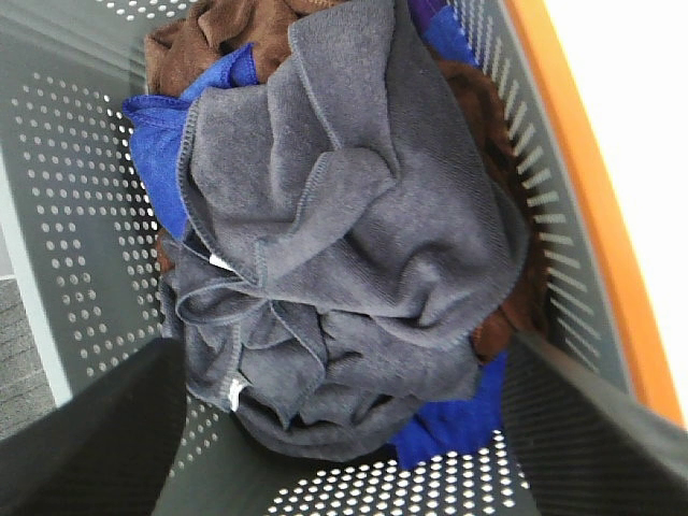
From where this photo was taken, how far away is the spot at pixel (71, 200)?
It's roughly 31.5 centimetres from the lens.
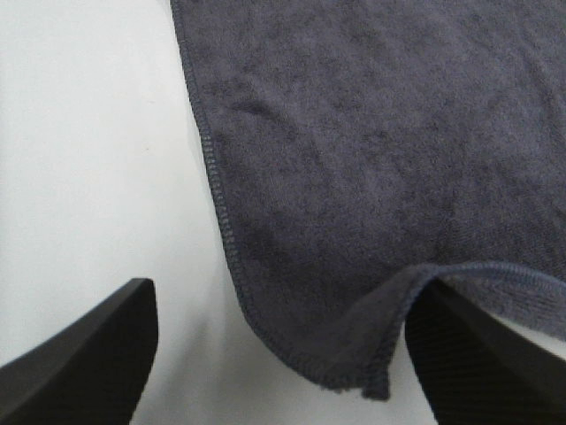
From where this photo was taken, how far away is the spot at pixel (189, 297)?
It's roughly 18.9 centimetres from the lens.
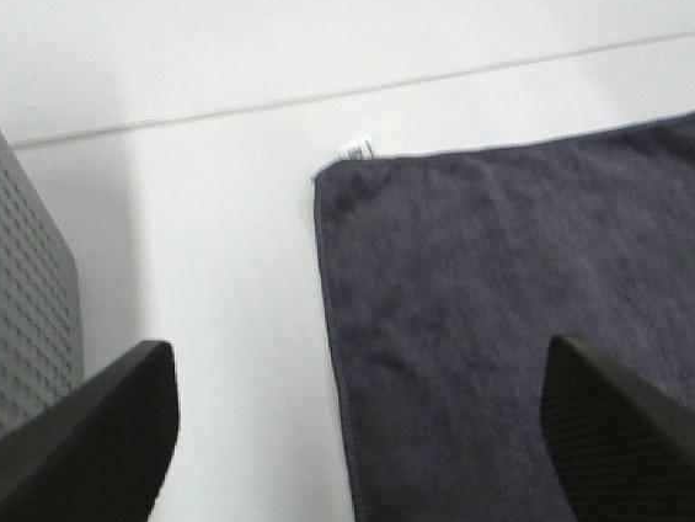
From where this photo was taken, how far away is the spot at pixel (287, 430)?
It's roughly 33.4 centimetres from the lens.
